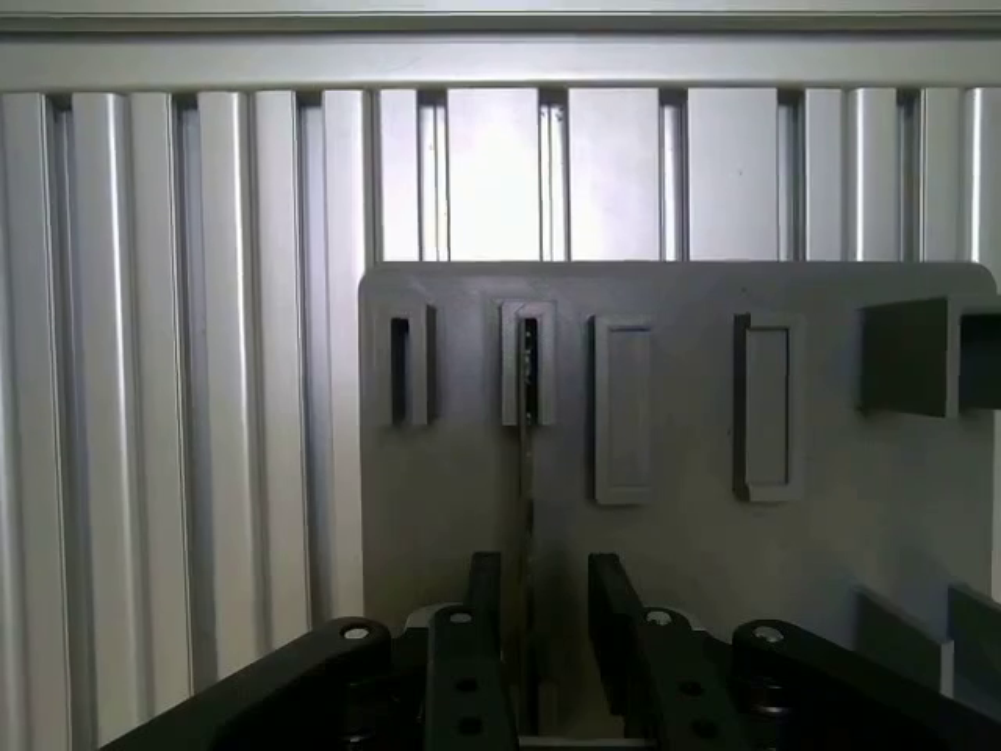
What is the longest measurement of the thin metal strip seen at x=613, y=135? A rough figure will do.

2 inches

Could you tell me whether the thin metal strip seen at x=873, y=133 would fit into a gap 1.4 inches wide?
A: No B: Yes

B

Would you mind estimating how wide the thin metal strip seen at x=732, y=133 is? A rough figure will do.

1 inch

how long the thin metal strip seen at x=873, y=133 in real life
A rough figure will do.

2 inches

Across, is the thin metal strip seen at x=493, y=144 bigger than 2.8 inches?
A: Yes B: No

B

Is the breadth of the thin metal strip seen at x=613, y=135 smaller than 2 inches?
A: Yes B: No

A

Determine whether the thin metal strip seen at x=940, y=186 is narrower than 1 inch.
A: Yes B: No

A

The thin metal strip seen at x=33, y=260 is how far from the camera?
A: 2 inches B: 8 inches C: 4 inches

B

